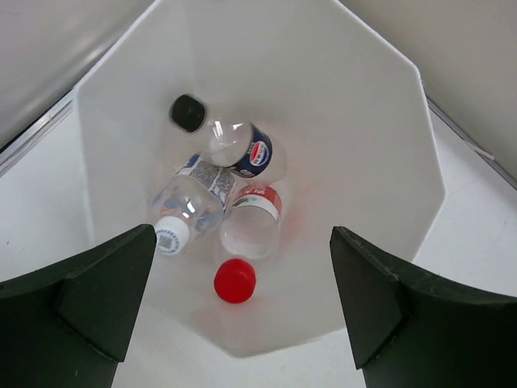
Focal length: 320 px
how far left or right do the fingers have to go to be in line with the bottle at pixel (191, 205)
Left by 54 mm.

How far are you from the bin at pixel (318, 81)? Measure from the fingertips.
165 mm.

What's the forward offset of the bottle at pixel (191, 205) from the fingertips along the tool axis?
103 mm.

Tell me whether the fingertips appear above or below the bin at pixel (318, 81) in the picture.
Below.

